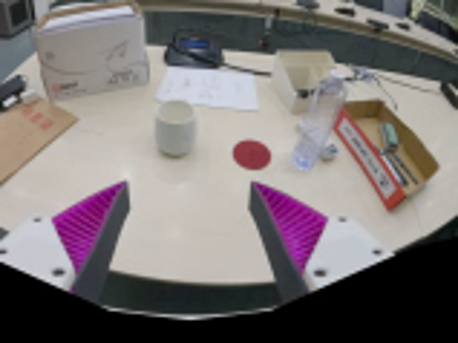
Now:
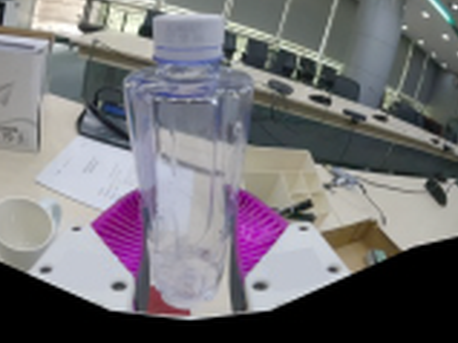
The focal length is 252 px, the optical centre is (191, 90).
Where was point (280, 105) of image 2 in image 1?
[310, 19]
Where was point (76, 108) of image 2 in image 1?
[160, 49]
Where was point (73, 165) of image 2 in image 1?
[175, 85]
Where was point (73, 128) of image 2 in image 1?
[163, 63]
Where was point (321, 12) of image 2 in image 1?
out of view
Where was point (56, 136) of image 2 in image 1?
[154, 71]
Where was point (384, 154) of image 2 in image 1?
[411, 60]
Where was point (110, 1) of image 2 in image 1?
out of view
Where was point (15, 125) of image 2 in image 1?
[131, 68]
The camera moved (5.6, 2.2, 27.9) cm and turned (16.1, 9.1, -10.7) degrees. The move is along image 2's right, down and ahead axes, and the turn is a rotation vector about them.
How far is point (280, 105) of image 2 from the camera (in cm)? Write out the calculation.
Match in image 1: (310, 19)
Lens distortion: too large to triangulate
Depth ~ 170.4 cm
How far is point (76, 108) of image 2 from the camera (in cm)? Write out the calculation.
Match in image 1: (160, 49)
Lens distortion: too large to triangulate
Depth ~ 69.7 cm
